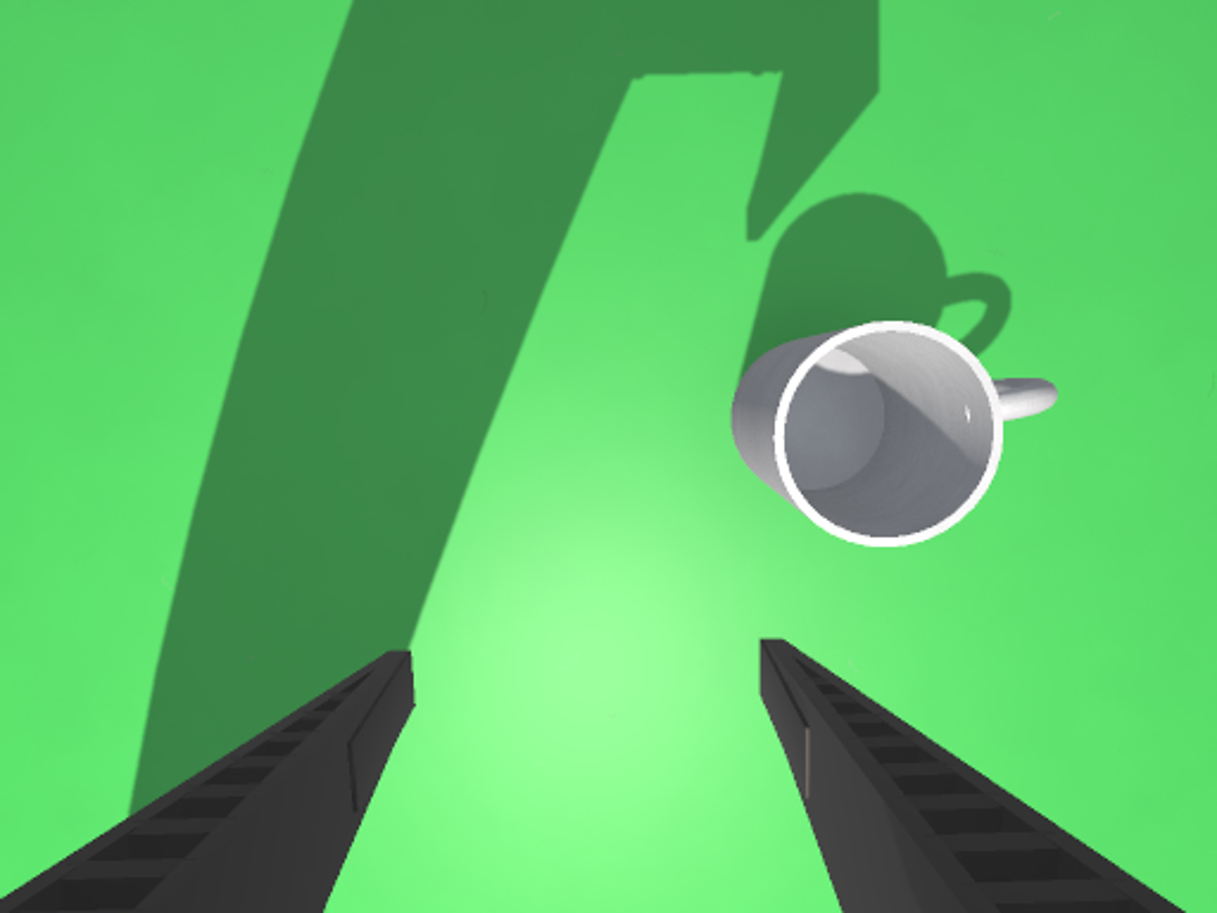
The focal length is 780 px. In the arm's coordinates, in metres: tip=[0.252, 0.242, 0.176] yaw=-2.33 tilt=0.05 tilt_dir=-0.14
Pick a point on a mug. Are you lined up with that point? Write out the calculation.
Mug: pixel (878, 429)
Where the gripper would land: (614, 496)
Gap right in the image ≈ 0.118 m
Gap up in the image ≈ 0.027 m
Image right, in the arm's axes = (cos(yaw), sin(yaw)) = (cos(-2.33), sin(-2.33)) = (-0.688, -0.725)
Image up, in the arm's axes = (-sin(yaw), cos(yaw)) = (0.725, -0.688)
Move = gap right * image right + gap up * image up = 0.118 * (-0.688, -0.725) + 0.027 * (0.725, -0.688) = (-0.062, -0.104) m
Target = tip + move = (0.252, 0.242) + (-0.062, -0.104) = (0.190, 0.138) m
Distance to move = sqrt((-0.062)^2 + (-0.104)^2) = 0.121 m
Lined up (within 0.02 m)? 0.121 >= 0.02, so no
